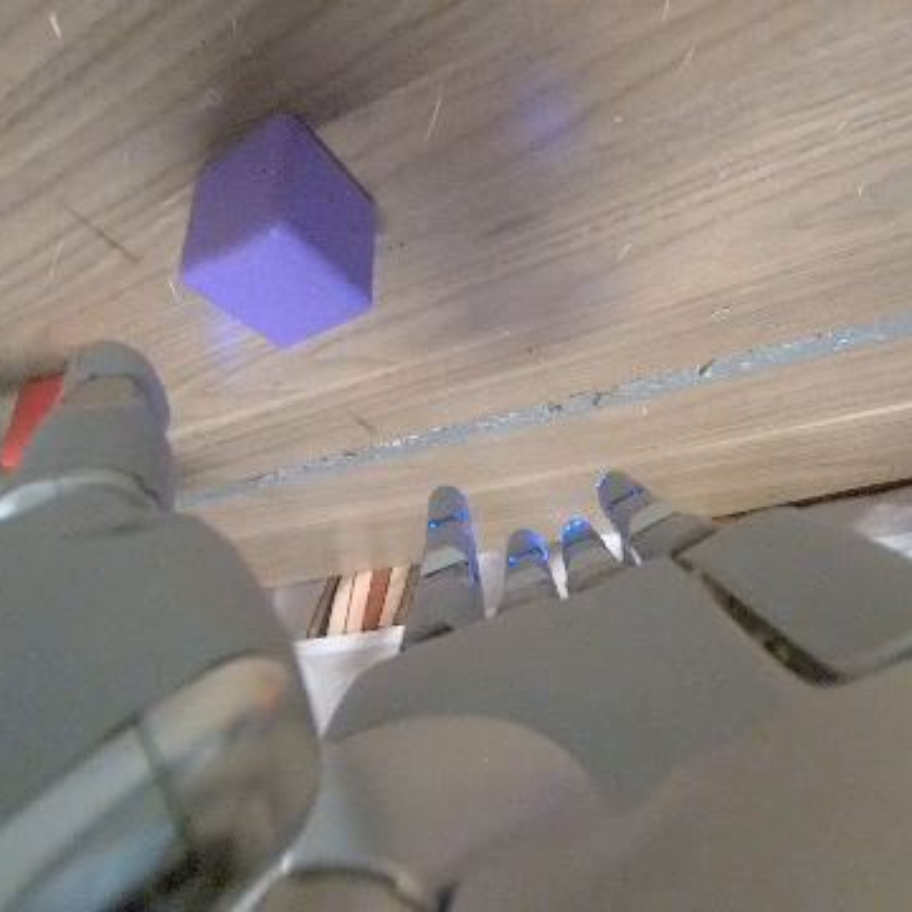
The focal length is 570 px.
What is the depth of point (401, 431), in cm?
34.6
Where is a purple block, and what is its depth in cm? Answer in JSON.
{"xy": [282, 219], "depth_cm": 15.1}
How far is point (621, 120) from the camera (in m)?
0.171
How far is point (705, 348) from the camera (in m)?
0.281
